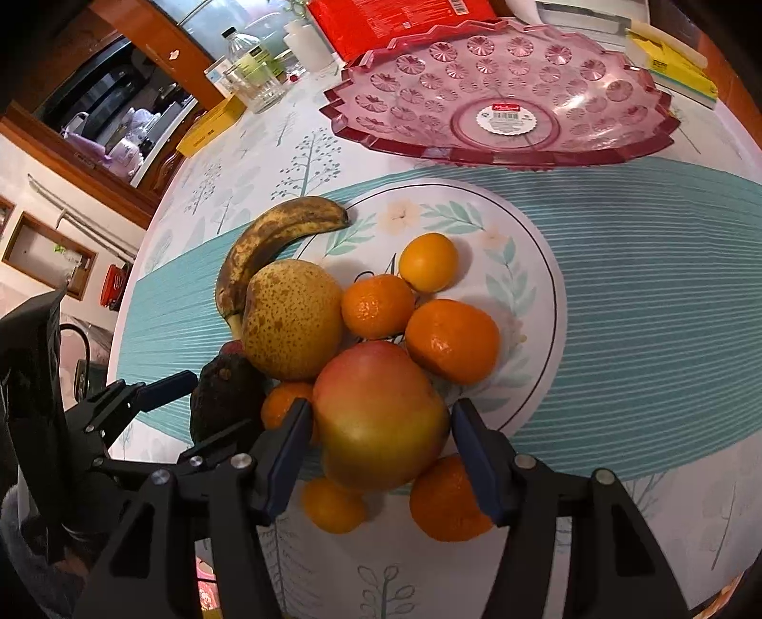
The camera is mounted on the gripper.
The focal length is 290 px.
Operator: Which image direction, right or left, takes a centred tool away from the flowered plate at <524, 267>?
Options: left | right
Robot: left
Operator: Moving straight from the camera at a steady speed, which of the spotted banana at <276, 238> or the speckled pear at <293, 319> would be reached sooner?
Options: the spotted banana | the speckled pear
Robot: the speckled pear
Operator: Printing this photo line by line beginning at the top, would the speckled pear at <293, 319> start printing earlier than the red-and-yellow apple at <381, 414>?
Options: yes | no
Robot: yes
